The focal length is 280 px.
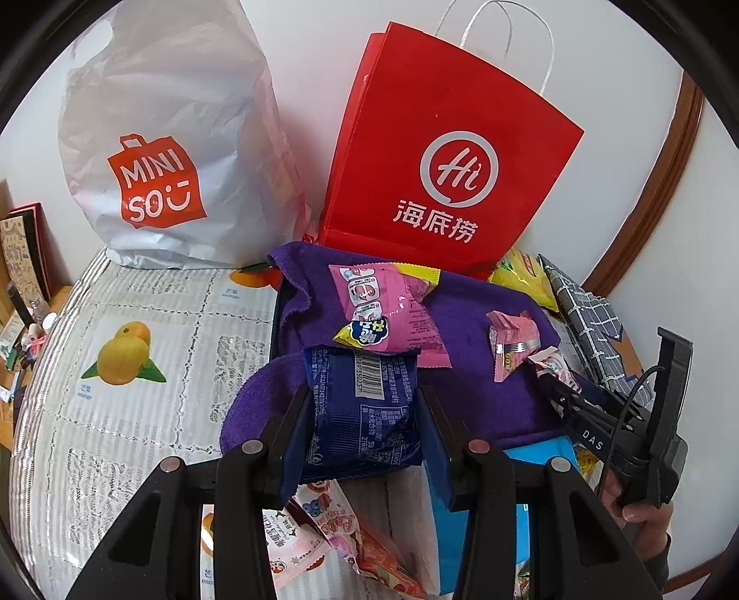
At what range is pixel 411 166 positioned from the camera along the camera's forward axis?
23.7cm

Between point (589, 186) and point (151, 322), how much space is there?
2.316 feet

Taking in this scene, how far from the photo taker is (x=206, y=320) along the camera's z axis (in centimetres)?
22.4

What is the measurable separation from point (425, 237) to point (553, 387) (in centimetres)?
20.4

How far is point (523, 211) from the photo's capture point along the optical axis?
271 millimetres

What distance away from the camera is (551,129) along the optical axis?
0.624ft

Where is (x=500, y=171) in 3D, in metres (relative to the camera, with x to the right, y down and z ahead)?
(0.139, -0.153, 0.236)

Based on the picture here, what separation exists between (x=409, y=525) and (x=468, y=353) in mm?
195

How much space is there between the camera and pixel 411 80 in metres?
0.170

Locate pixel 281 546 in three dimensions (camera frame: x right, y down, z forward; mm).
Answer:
(-49, 132, 122)

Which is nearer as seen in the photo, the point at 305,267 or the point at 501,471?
the point at 501,471

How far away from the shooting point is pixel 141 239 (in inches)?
7.98

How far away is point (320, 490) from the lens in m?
0.135

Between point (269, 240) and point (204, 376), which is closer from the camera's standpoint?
point (204, 376)

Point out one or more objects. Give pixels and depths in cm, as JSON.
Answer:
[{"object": "dark blue snack packet", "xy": [362, 415], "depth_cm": 10.8}]

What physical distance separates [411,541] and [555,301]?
0.449 meters

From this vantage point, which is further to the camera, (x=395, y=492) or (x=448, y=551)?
(x=395, y=492)

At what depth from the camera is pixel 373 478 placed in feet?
0.593
